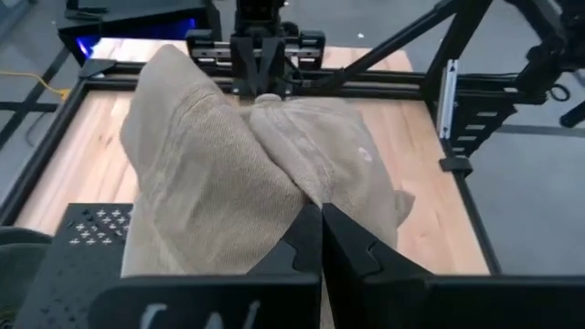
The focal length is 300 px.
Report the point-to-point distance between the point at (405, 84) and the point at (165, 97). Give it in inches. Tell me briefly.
About 25.0 inches, straight-line.
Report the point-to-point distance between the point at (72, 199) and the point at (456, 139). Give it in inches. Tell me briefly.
About 32.9 inches, straight-line.
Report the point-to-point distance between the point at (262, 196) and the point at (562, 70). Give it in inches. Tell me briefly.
About 30.5 inches, straight-line.
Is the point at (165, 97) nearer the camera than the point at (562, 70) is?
Yes.
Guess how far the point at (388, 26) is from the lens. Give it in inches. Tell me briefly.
About 92.7 inches.
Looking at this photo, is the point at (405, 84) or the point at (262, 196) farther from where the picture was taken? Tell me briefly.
The point at (405, 84), I'd say.
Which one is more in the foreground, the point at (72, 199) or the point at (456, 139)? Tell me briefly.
The nearer one is the point at (72, 199).
